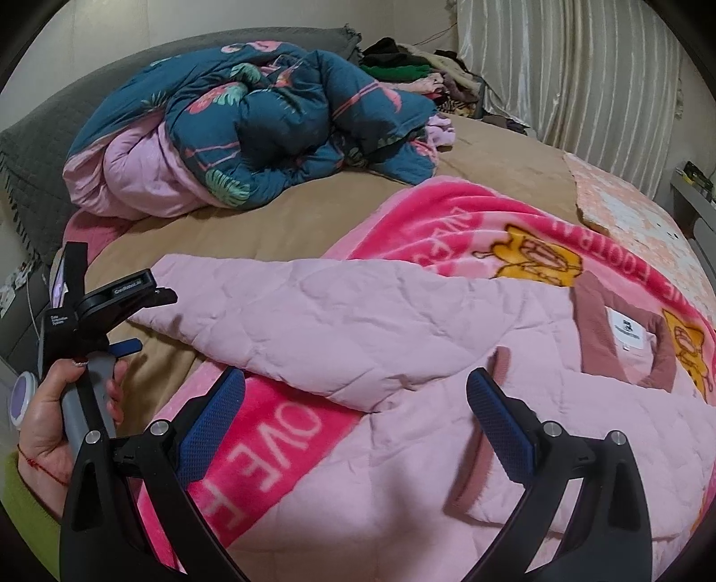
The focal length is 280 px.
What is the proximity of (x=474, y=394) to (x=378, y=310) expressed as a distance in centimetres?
17.6

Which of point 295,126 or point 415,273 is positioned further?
point 295,126

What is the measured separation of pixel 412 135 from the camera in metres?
0.671

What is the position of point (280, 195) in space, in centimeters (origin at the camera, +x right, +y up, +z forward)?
(-17.3, 22.5, 58.4)

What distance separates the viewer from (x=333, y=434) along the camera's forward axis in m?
0.226

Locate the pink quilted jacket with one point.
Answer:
(581, 470)

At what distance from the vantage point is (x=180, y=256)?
40.7 centimetres

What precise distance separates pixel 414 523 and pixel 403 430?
0.080 meters

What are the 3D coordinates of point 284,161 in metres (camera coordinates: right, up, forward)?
(-0.178, 0.328, 0.609)

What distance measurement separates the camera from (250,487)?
18.3 centimetres

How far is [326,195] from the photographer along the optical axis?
56.9 centimetres

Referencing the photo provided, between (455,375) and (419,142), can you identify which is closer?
(455,375)

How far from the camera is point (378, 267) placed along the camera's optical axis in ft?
1.049

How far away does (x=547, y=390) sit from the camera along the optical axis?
0.187 meters

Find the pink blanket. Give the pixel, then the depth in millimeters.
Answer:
[277,430], 225 millimeters

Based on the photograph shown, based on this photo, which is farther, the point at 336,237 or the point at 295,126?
the point at 295,126

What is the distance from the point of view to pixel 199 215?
55.6cm

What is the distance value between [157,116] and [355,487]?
0.822 meters

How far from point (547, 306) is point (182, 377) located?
45.2 cm
